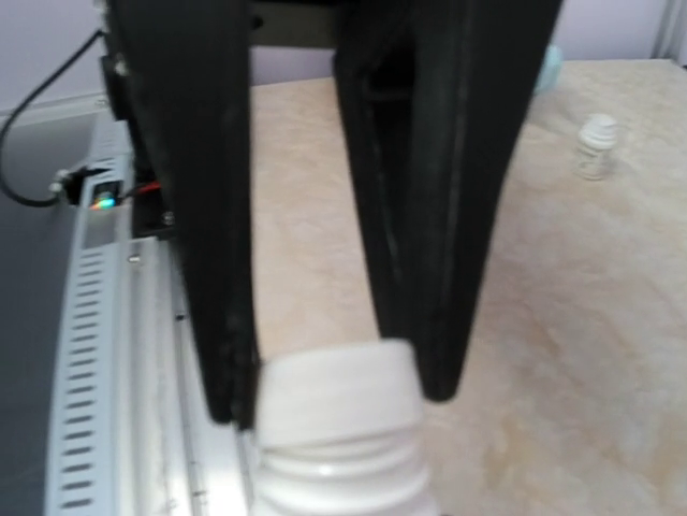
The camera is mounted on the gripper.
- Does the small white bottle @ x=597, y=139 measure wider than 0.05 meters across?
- no
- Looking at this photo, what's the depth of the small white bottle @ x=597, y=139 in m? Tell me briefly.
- Roughly 0.469 meters from the viewpoint.
